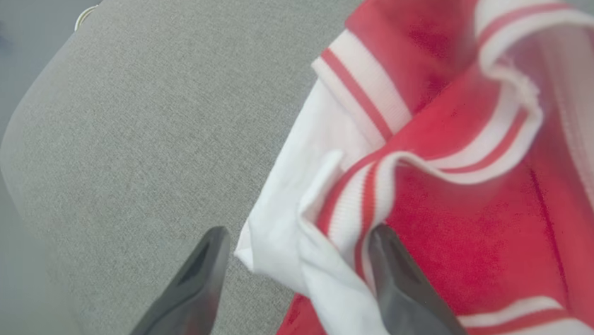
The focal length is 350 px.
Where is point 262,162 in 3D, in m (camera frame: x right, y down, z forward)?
(-0.022, -0.003, 0.222)

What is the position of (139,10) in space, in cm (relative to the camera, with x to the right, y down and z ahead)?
(-17.2, -17.0, 38.0)

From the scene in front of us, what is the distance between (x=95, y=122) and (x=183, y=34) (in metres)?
0.112

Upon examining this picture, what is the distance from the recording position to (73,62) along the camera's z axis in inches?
14.73

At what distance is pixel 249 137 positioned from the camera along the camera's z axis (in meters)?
0.236

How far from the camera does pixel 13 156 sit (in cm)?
33.0

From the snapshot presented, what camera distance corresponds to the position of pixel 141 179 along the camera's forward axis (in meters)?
0.254

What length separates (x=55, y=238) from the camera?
26.0 cm

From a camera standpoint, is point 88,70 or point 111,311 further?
point 88,70

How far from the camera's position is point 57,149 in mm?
306

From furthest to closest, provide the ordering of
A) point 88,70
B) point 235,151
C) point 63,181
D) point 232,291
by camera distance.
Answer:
1. point 88,70
2. point 63,181
3. point 235,151
4. point 232,291

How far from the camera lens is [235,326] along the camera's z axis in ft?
0.592

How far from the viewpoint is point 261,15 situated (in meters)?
0.303

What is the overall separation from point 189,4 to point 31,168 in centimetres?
21.5

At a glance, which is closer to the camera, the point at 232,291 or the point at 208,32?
the point at 232,291

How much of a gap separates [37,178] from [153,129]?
0.124 m

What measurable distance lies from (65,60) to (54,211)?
20.2cm

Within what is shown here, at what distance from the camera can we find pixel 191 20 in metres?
0.333

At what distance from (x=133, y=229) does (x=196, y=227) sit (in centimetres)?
5.3

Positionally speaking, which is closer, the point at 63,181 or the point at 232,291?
the point at 232,291

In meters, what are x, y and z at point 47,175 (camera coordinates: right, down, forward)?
(-0.215, 0.007, 0.295)

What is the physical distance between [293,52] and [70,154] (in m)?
0.209

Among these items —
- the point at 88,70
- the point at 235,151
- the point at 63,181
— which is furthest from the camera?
the point at 88,70
